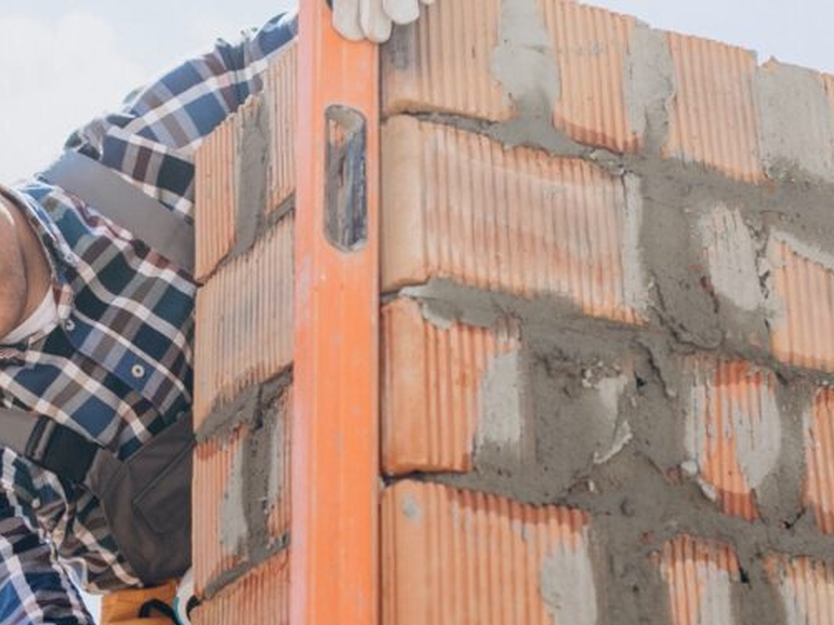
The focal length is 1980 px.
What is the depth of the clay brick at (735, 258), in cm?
274.0
